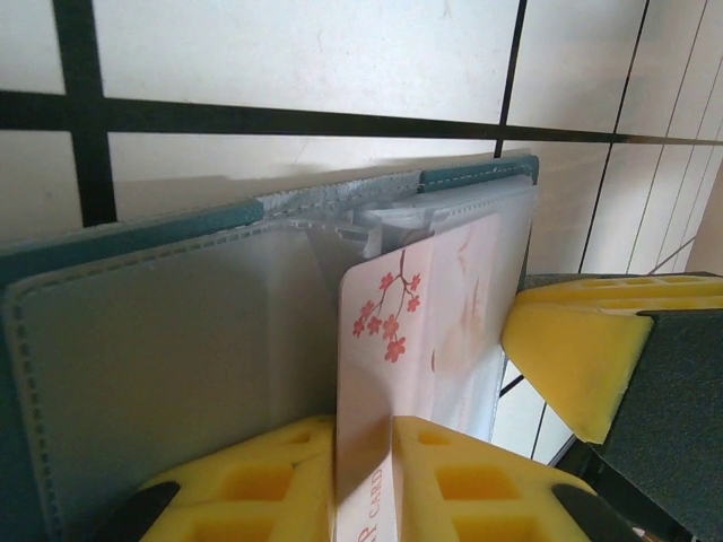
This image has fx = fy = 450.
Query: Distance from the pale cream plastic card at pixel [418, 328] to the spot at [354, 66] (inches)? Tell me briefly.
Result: About 2.0 inches apart.
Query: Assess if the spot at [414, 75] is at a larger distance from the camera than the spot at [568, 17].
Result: no
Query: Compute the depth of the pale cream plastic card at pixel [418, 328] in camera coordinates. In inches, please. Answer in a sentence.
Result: The pale cream plastic card at pixel [418, 328] sits about 3.5 inches away.
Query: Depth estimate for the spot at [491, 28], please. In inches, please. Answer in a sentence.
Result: It's 4.1 inches away.
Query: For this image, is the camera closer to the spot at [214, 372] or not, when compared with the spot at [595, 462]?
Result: yes
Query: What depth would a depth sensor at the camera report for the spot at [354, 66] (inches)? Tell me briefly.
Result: Approximately 3.0 inches.
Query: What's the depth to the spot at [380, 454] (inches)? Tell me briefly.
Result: Estimated at 3.6 inches.
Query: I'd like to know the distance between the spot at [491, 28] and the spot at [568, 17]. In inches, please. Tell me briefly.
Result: Best guess: 1.7 inches.
